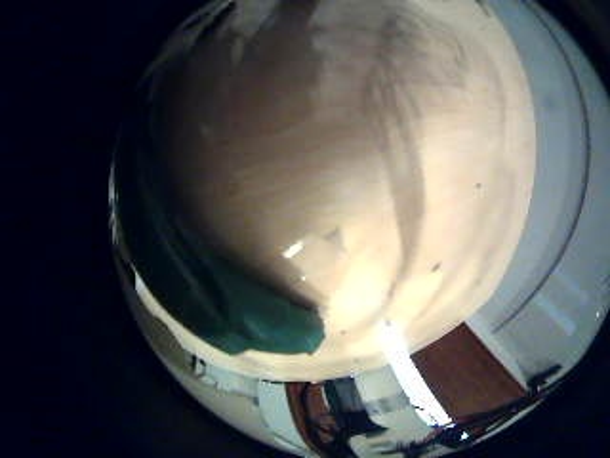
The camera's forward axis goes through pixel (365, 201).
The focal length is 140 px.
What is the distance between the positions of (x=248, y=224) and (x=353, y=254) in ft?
0.13

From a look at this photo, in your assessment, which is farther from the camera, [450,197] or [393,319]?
[393,319]

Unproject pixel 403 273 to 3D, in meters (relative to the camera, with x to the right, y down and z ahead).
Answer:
(0.019, 0.038, 0.069)

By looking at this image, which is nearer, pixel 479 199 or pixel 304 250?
pixel 304 250

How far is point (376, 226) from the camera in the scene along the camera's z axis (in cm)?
5.4

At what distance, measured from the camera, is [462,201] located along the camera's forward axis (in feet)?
0.21

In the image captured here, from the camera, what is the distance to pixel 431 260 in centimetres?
7.3

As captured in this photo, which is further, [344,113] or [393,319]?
[393,319]

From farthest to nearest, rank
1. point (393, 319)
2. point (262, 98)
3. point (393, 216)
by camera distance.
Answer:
point (393, 319)
point (393, 216)
point (262, 98)

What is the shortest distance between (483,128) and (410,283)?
0.09 meters

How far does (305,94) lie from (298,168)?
0.074ft

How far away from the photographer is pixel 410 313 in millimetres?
90

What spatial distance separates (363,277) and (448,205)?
0.174 ft

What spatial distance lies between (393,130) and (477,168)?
0.05 m

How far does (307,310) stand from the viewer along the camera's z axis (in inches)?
2.32

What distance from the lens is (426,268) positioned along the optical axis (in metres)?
0.07

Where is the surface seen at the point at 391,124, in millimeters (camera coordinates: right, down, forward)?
(8, -25, 44)

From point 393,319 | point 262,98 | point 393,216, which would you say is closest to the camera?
point 262,98

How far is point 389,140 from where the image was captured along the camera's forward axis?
0.04 m

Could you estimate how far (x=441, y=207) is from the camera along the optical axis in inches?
2.43

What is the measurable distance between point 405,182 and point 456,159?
2.9 cm

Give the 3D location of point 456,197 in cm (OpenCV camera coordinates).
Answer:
(4.4, -0.2, 6.3)

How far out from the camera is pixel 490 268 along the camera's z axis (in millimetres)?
121
